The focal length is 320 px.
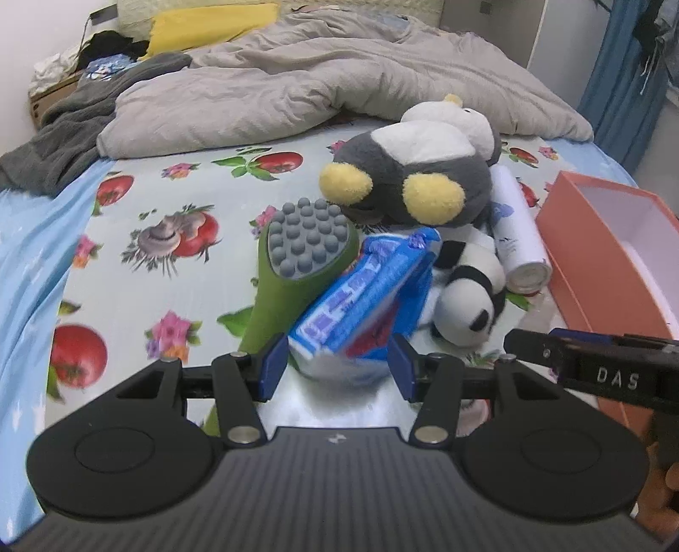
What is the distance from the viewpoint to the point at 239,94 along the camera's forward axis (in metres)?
0.495

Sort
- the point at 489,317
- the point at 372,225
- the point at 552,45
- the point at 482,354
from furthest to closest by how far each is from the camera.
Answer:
the point at 552,45
the point at 372,225
the point at 482,354
the point at 489,317

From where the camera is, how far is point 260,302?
267 millimetres

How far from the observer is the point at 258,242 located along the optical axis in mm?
313

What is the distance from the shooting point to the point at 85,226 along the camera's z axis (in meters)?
0.324

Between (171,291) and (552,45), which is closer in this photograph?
(171,291)

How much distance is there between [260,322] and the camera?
0.841 feet

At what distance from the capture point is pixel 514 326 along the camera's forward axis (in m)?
0.301

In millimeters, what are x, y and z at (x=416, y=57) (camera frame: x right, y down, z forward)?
(185, -494, 615)

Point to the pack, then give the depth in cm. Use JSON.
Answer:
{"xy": [365, 293], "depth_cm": 21.6}

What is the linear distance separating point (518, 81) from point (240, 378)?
1.070m

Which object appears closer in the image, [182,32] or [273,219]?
[273,219]

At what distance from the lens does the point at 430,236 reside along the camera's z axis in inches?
9.65

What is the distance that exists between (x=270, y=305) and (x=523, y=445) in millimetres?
236

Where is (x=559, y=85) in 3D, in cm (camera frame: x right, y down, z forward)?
(150.0, -122.8, 149.9)

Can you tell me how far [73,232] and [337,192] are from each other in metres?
0.358

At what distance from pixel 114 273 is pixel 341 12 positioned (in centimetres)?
86.1

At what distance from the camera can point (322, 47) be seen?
582 mm
